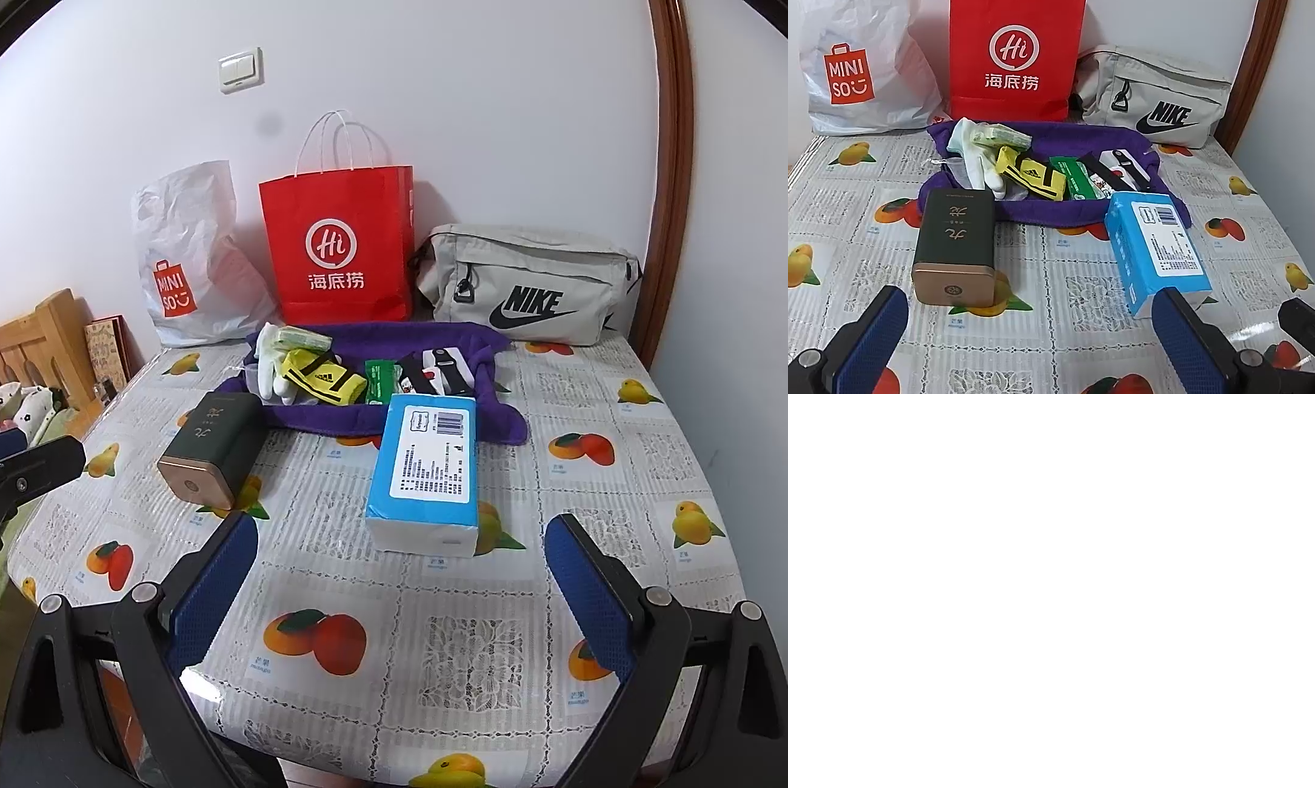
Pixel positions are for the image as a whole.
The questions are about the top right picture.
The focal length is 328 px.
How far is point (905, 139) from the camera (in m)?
0.538
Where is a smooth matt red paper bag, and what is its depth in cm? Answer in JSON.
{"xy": [1017, 45], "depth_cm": 51.4}
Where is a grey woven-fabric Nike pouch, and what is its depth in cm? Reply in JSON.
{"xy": [1158, 95], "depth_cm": 57.8}
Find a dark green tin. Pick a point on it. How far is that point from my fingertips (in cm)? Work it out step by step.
Where the fingertips would meet: at (1029, 285), depth ≈ 13.1 cm
Dark green tin: at (955, 240), depth ≈ 31.6 cm
Forward = object depth − fingertip depth = 31.6 − 13.1 = 18.5 cm
Right of the fingertips ≈ -7.3 cm
Down from the fingertips ≈ 0.5 cm
Distance = √(forward² + right² + down²) = √(18.5² + (-7.3)² + 0.5²) = 19.9 cm
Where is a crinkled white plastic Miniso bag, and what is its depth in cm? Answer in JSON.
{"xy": [865, 55], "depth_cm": 41.6}
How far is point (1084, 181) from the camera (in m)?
0.492
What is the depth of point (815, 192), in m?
0.419
